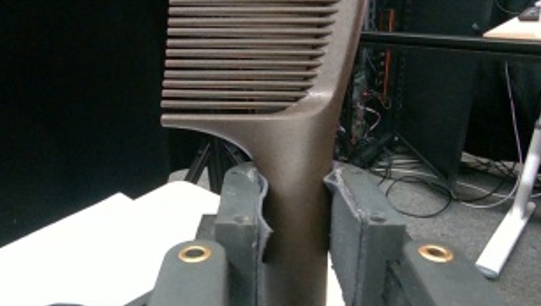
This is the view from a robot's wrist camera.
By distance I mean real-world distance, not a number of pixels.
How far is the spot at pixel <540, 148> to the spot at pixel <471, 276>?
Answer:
From the spot at pixel <540, 148> to the spot at pixel <471, 276> it is 1.48 meters.
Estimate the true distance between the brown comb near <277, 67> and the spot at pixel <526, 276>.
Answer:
Measured point to point, the brown comb near <277, 67> and the spot at pixel <526, 276> are 1.41 meters apart.
